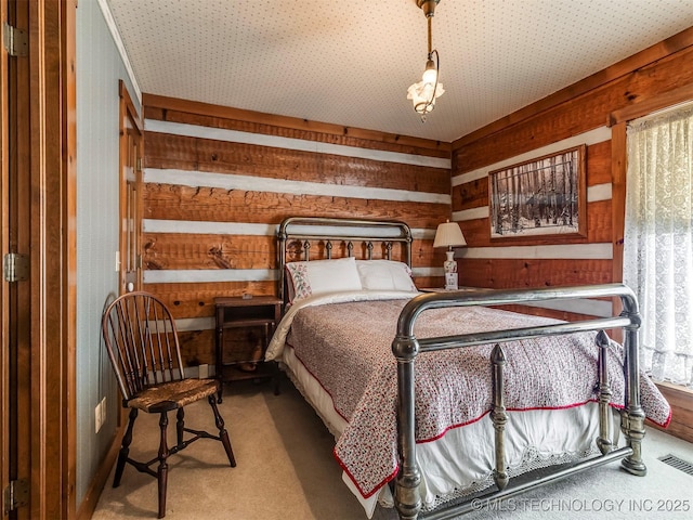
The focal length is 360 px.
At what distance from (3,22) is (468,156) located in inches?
149

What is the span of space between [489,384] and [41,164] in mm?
1825

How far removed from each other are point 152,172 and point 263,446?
2.37 metres

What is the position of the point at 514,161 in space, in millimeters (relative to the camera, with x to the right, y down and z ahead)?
(1602, -932, 3424)

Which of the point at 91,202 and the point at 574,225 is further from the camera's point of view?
the point at 574,225

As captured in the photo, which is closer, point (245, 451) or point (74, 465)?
point (74, 465)

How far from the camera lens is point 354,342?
66.5 inches

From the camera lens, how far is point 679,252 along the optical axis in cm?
218

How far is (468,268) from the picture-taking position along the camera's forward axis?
4.03 m

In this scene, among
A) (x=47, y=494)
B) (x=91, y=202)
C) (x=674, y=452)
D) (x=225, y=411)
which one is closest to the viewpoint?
(x=47, y=494)

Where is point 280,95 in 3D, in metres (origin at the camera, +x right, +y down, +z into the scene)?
(-0.55, -1.38, 3.04)

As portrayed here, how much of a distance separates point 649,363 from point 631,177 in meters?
1.24

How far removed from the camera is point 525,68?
2621 mm

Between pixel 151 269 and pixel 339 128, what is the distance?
7.31 ft

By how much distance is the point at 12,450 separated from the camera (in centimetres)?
123

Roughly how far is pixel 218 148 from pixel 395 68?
66.9 inches

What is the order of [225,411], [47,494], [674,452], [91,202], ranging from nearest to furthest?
[47,494] → [91,202] → [674,452] → [225,411]

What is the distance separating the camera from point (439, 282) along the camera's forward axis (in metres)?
4.20

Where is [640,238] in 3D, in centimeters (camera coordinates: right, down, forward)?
(195, -14, 238)

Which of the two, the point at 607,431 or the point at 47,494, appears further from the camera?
the point at 607,431

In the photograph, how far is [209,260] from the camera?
3.21m

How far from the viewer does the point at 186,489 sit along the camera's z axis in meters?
1.72

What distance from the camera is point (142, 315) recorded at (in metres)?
2.80
